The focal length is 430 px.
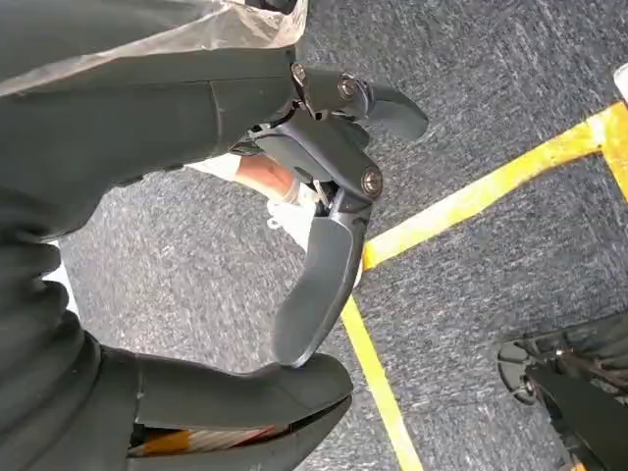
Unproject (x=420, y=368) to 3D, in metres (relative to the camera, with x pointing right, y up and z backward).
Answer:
(0.168, -0.209, -0.659)

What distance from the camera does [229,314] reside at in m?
0.94

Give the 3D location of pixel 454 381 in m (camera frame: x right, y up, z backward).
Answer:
(0.212, -0.219, -0.623)

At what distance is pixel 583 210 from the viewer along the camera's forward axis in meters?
0.51

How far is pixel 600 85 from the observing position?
490mm

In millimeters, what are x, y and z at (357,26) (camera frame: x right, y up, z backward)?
(73, 348, -706)

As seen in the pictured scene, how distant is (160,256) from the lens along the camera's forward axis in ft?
3.65

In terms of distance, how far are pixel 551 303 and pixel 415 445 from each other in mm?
322

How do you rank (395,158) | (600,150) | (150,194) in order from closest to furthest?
(600,150) → (395,158) → (150,194)

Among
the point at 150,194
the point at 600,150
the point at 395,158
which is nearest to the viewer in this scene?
the point at 600,150

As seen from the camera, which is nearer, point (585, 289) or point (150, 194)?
point (585, 289)

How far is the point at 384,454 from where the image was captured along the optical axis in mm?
710

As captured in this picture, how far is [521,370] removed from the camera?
0.55 m

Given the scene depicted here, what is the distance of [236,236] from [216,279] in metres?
0.12

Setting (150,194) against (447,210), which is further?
(150,194)

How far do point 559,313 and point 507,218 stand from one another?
0.14 metres

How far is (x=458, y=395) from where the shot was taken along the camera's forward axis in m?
0.62

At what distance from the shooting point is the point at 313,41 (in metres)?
0.77

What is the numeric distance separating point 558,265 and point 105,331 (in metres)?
1.23

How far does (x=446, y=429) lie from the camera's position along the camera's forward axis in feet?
2.09

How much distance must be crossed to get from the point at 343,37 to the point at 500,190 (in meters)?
0.38

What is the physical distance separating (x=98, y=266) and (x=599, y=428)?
134.4 cm

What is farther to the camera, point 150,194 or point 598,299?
point 150,194
